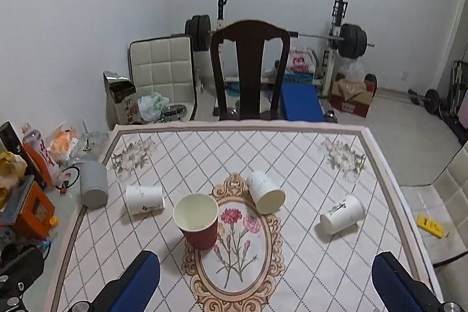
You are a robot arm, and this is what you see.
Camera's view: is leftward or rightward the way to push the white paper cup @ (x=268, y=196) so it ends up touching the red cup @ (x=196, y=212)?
leftward

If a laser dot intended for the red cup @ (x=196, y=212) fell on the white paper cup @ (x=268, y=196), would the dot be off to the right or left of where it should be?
right

